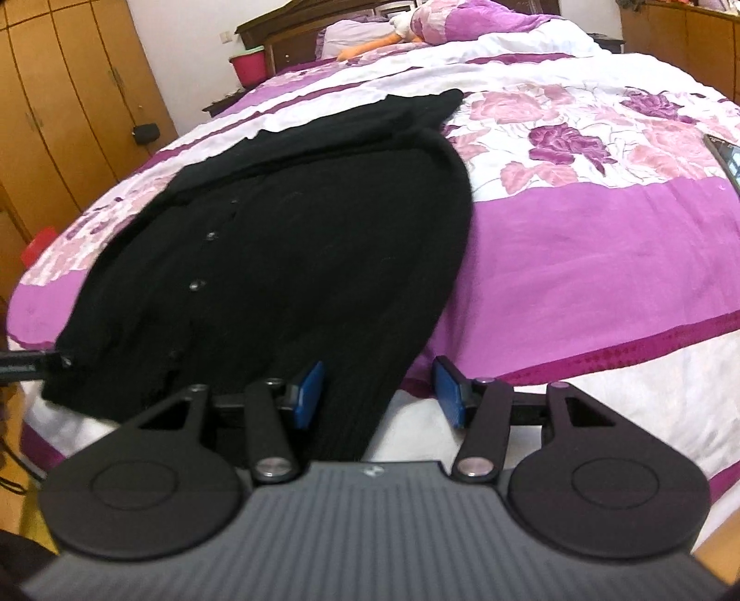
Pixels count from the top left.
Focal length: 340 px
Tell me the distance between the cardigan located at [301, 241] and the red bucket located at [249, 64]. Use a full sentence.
distance from the cardigan located at [301, 241] to the red bucket located at [249, 64] is roughly 226.9 cm
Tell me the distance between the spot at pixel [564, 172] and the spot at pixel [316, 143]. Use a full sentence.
distance from the spot at pixel [564, 172] to the spot at pixel [316, 143] is roughly 25.1 cm
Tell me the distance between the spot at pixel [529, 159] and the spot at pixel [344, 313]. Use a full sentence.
distance from the spot at pixel [529, 159] to the spot at pixel [344, 313] is roughly 20.1 cm
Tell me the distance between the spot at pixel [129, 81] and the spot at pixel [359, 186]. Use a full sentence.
distance from the spot at pixel [129, 81] to the spot at pixel [359, 186] is roughly 286.0 cm
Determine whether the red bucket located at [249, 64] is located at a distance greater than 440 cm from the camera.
no
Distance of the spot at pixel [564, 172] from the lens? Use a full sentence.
The spot at pixel [564, 172] lies at roughly 22.5 cm from the camera.
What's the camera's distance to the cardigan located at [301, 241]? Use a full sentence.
The z-distance from the camera to the cardigan located at [301, 241] is 23.7 cm.
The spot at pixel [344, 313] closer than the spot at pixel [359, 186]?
yes
